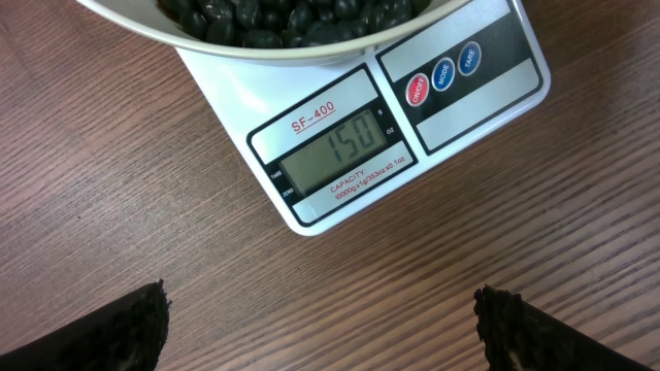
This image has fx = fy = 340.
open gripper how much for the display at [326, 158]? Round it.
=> The display at [326, 158]: about 2 cm.
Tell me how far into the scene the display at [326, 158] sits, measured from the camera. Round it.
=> Approximately 17 cm.
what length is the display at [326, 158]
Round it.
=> That's around 5 cm.
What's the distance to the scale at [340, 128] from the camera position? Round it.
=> The depth is 16 cm.
